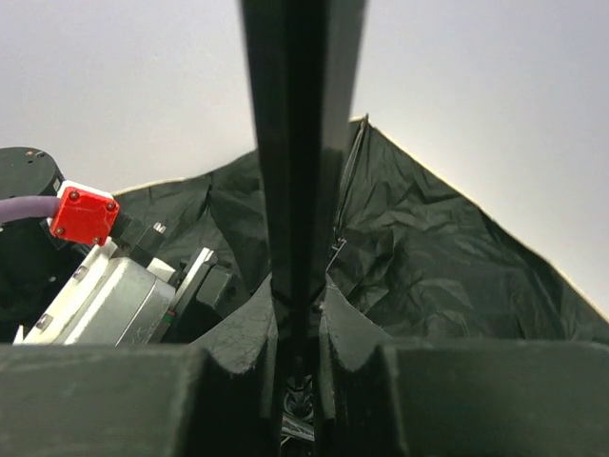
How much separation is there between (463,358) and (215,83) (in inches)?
29.97

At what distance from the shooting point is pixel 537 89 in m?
0.49

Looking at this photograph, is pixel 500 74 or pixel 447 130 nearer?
pixel 500 74

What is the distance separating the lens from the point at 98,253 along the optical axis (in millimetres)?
151

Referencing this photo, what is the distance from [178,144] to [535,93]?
572mm

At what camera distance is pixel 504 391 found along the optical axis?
3.2 centimetres

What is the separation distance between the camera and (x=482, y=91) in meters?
0.56

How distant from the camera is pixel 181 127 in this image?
736mm

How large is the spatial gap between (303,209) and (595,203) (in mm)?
558

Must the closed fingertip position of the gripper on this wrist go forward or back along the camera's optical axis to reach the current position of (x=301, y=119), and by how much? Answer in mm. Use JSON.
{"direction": "back", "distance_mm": 94}

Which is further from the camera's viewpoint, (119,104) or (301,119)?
(119,104)

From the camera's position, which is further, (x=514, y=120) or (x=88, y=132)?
(x=88, y=132)

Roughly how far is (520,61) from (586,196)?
0.18m

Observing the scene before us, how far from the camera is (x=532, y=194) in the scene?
0.57 m

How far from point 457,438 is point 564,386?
1.0cm

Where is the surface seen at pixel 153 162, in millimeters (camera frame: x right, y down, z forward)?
(-271, -119, 744)

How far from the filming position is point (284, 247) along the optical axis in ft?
0.25

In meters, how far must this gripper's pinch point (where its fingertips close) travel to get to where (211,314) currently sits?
0.07

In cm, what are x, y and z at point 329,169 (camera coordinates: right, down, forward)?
(0.4, -0.9, 6.5)

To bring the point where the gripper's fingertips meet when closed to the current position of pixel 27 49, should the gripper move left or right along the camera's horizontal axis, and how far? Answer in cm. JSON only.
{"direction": "left", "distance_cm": 36.0}

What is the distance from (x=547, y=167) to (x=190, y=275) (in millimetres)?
504

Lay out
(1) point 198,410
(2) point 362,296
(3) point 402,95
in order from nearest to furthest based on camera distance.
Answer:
(1) point 198,410, (2) point 362,296, (3) point 402,95

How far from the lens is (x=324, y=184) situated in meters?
0.07

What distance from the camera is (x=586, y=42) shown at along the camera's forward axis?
0.42m

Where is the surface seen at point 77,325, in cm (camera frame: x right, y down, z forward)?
(-7.4, 3.2, 13.5)

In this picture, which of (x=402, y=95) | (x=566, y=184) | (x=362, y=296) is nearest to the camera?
(x=362, y=296)

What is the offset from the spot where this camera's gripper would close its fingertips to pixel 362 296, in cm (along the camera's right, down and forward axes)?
(6.5, 5.6, 30.3)
